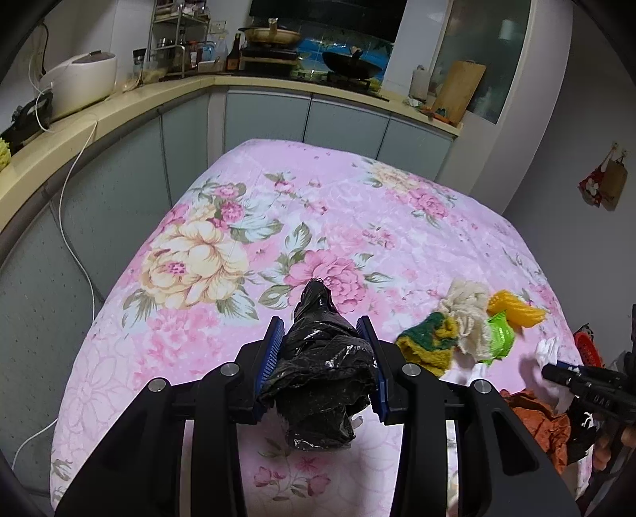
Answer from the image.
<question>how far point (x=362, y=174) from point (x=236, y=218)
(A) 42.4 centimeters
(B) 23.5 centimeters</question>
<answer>(B)</answer>
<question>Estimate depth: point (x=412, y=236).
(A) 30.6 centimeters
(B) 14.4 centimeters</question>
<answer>(A)</answer>
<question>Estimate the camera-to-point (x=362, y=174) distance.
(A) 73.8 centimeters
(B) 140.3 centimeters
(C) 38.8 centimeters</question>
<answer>(C)</answer>
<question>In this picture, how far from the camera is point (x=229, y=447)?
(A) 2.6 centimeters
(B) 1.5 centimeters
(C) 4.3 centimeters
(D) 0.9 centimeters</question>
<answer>(C)</answer>
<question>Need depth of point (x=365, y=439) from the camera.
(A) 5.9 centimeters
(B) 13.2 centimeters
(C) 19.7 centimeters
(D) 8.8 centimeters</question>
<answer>(B)</answer>
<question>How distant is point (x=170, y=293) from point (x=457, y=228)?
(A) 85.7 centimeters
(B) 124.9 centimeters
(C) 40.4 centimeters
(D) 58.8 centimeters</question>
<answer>(C)</answer>
